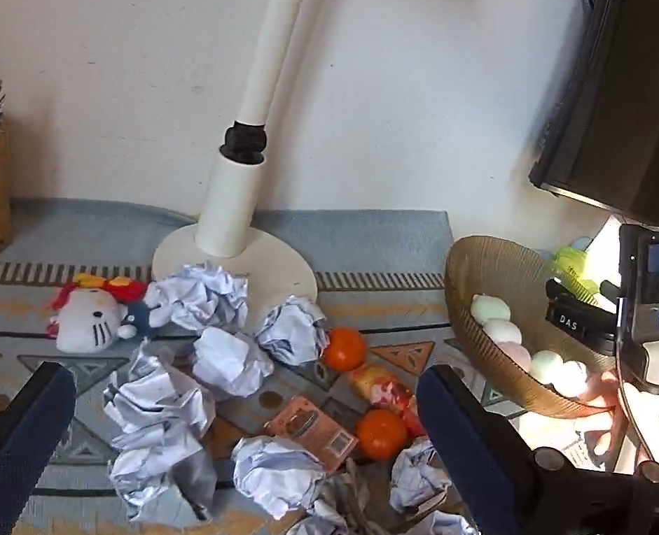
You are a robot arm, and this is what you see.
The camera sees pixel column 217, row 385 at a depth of 28 centimetres.
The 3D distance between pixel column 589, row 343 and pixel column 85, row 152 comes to 50 centimetres.
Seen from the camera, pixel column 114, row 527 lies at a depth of 20 centimetres.
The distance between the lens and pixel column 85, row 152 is 36 centimetres.
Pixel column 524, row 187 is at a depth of 64 centimetres.
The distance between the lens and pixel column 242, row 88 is 39 centimetres.
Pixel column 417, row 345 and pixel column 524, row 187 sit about 37 centimetres from each other.
